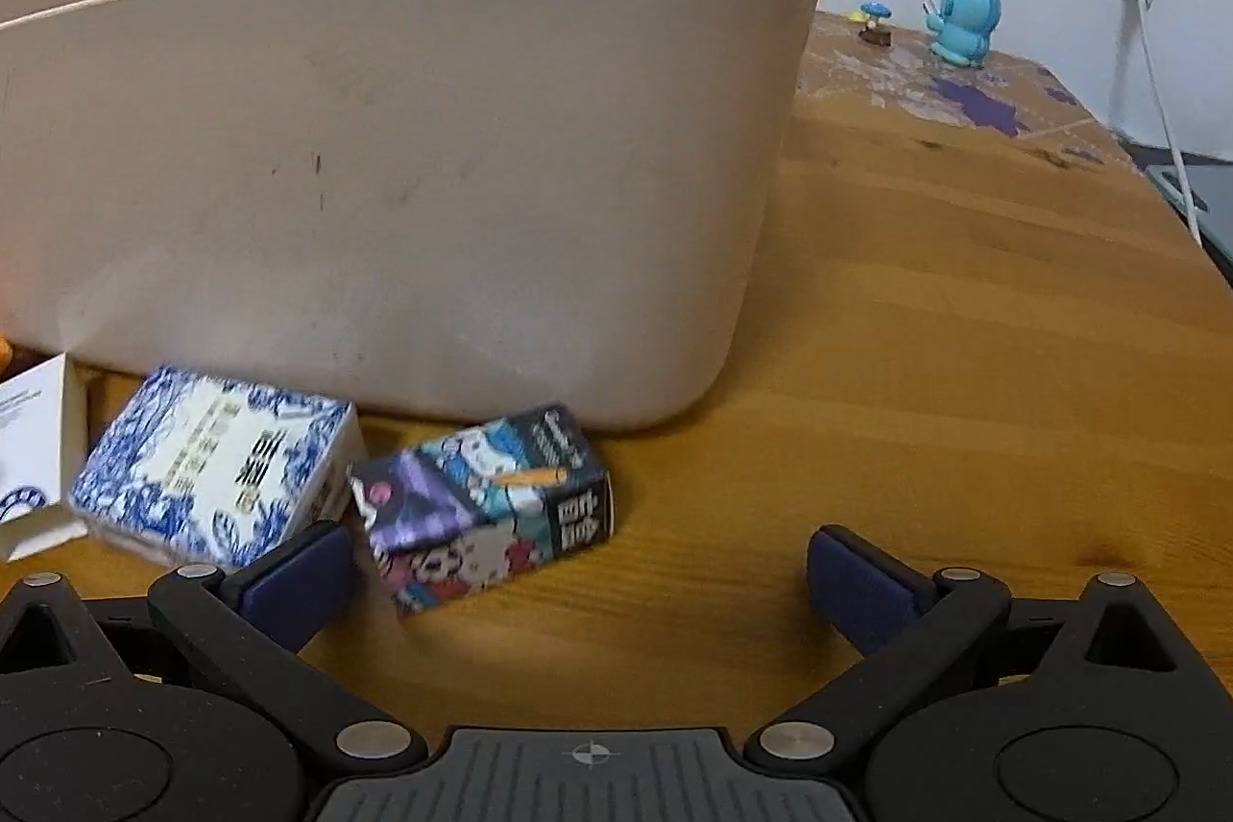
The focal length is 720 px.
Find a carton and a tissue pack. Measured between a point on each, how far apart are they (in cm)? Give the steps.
Carton: pixel (490, 509), depth ≈ 13.8 cm
Tissue pack: pixel (220, 471), depth ≈ 14.2 cm
Offset across the image ≈ 6.2 cm
Depth offset = 14.2 − 13.8 = 0.4 cm
Total distance = √(offset across the image² + depth offset²) = √(6.2² + 0.4²) = 6.2 cm
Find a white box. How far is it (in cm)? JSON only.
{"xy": [33, 460], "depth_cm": 14.9}
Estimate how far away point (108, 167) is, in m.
0.119
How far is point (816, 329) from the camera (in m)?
0.216
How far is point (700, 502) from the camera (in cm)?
16.9
